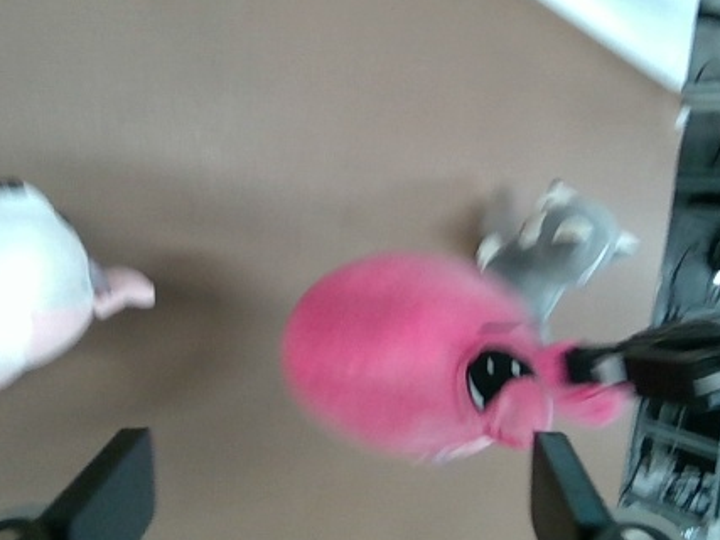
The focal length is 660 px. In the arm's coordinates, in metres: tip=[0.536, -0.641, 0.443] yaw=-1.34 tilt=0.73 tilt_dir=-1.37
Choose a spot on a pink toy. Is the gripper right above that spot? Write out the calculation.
Pink toy: at (417, 355)
Going straight down, the gripper lands at: (39, 298)
Gap right in the picture ≈ 0.175 m
Gap up in the picture ≈ -0.043 m
Picture right, in the arm's axes = (cos(yaw), sin(yaw)) = (cos(-1.34), sin(-1.34)) = (0.229, -0.973)
Picture up, in the arm's axes = (-sin(yaw), cos(yaw)) = (0.973, 0.229)
Move = gap right × picture right + gap up × picture up = 0.175 × (0.229, -0.973) + (-0.043) × (0.973, 0.229) = (-0.002, -0.180) m
New position = tip + move = (0.536, -0.641) + (-0.002, -0.180) = (0.534, -0.821) m
Distance to move = √((-0.002)² + (-0.180)²) = 0.180 m
Lined up (within 0.02 m)? 0.180 ≥ 0.02, so no
